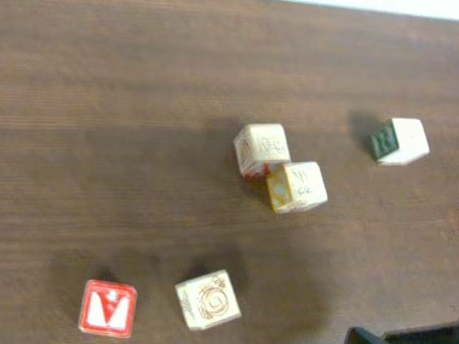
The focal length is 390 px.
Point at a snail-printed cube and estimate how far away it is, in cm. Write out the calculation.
Location: (206, 296)
Edges: (183, 309), (233, 292)
Apparent span = √((233 - 183)² + (309 - 292)²) = 53 px
Real span ≈ 3.6 cm
Distance from the camera = focal length · real span / apparent span = 390 · 3.6 / 53 = 26.5 cm
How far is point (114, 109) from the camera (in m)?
0.314
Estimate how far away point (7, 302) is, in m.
0.256
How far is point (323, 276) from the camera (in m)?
0.318
